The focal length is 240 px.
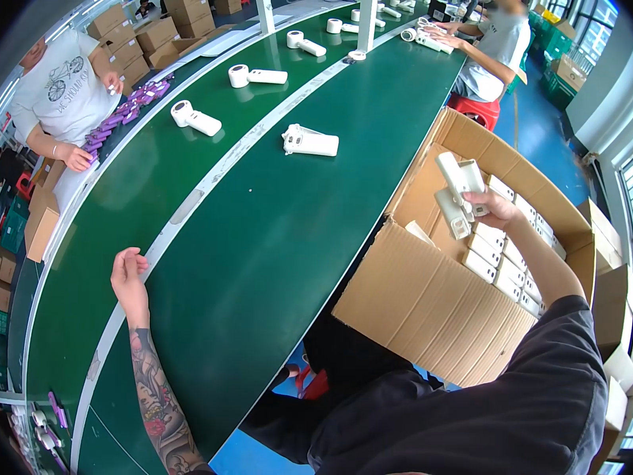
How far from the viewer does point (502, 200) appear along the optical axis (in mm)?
347

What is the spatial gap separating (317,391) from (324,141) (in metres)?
0.587

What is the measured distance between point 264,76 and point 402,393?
0.819 metres

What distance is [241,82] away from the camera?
0.567 metres

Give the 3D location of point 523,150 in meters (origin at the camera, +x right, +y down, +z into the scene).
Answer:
(1.740, -0.754, 1.396)

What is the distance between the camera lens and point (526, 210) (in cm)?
53.4

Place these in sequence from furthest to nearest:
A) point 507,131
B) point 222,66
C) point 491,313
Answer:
point 507,131
point 222,66
point 491,313

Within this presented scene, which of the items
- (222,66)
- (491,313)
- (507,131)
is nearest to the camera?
(491,313)

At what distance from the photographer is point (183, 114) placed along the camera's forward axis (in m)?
0.490

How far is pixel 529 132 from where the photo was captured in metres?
1.515

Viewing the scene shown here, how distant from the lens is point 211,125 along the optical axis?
496 mm

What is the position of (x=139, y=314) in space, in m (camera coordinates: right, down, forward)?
(-0.295, 0.124, 0.309)

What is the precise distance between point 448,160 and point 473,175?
5.7 centimetres

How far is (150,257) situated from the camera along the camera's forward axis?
0.395 meters

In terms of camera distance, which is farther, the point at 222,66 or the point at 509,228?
the point at 222,66

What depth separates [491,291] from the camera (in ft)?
1.160

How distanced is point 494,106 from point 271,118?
1.340 m

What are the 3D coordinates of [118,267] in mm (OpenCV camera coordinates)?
(-347, 50, 318)

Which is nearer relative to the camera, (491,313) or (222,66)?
(491,313)

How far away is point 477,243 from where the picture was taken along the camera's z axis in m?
0.507

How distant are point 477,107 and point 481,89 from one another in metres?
0.149

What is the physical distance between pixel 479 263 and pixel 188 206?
66.0 centimetres
